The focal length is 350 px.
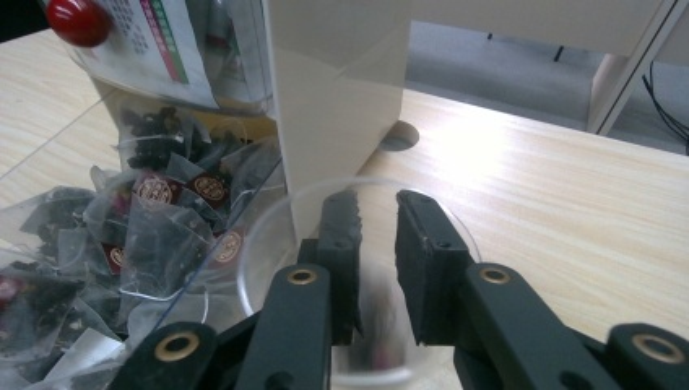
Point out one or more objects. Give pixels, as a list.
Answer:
- clear round cup (268,244)

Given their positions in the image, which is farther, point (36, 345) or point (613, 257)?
point (613, 257)

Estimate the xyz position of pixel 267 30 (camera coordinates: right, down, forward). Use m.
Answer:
(-0.025, -0.054, 0.114)

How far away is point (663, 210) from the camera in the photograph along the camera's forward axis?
0.245 m

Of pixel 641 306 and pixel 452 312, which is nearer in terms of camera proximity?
pixel 452 312

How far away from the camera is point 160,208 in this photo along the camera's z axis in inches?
6.46

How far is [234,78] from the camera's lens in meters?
0.135

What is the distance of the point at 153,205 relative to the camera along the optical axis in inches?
6.50

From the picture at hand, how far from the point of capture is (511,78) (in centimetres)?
176.7

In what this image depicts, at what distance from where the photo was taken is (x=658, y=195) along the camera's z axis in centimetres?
25.6

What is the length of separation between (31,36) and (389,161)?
531 millimetres

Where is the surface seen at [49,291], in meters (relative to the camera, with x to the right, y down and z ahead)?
(-0.122, 0.040, 0.145)

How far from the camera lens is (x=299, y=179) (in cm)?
16.9

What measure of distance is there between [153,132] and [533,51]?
7.448 ft

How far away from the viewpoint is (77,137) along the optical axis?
0.182 m

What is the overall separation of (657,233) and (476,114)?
0.166 m

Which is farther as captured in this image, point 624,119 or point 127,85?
point 624,119

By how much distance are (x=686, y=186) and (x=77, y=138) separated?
1.326ft
